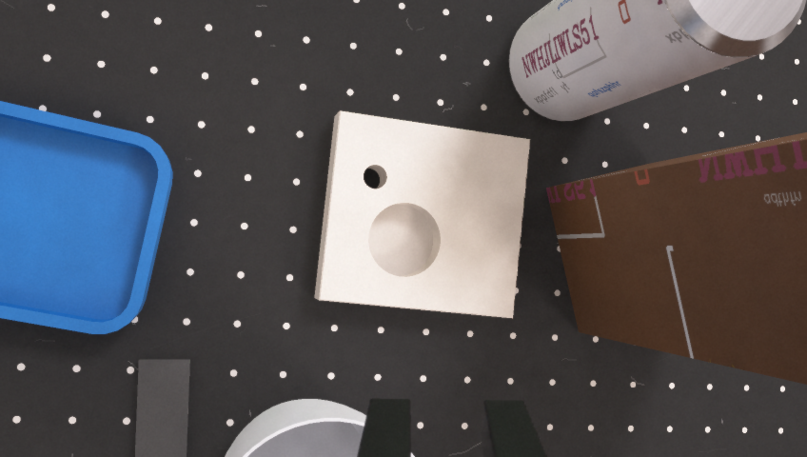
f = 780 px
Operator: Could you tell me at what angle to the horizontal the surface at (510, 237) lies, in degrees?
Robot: 0°
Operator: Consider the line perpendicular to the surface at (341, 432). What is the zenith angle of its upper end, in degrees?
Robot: 0°
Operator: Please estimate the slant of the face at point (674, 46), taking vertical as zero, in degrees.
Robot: 0°
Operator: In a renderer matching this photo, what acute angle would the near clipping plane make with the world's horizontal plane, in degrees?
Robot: 13°
